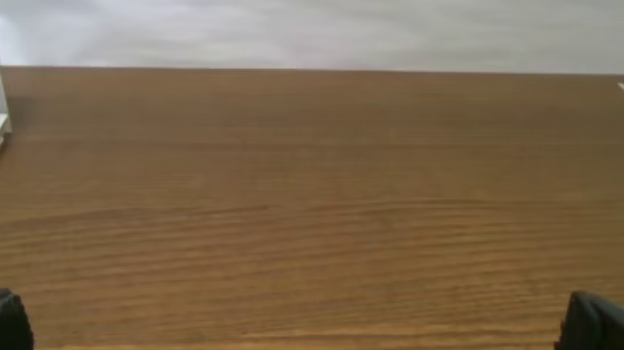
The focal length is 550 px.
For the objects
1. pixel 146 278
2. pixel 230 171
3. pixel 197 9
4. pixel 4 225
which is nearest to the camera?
pixel 146 278

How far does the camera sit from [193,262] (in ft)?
1.173

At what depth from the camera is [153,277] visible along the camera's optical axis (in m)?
0.342

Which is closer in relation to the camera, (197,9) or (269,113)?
(269,113)

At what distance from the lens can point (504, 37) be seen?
660mm

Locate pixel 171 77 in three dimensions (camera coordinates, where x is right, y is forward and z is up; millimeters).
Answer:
(-152, 587, 106)

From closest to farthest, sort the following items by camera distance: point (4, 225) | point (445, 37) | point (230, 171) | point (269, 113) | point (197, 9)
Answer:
point (4, 225) < point (230, 171) < point (269, 113) < point (197, 9) < point (445, 37)

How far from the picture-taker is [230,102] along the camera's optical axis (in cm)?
55.1

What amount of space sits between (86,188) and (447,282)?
27.1 centimetres

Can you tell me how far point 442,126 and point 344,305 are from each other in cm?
27.2

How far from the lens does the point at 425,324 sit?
0.332 meters

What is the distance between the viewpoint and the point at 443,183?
465 mm

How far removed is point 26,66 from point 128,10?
0.129 m

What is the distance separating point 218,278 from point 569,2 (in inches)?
21.37

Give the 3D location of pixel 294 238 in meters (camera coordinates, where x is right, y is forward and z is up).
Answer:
(-0.013, 0.387, -0.044)

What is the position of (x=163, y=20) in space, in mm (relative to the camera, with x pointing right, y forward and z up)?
(-161, 583, 167)

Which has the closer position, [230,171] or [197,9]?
[230,171]

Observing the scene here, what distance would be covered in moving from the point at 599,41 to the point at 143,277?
0.621 metres

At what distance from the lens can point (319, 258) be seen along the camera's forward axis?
0.373 metres

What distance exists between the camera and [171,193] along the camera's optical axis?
16.39 inches

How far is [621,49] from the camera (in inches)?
27.45

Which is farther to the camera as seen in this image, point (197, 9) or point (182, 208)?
point (197, 9)

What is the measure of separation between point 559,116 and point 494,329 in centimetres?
34.2
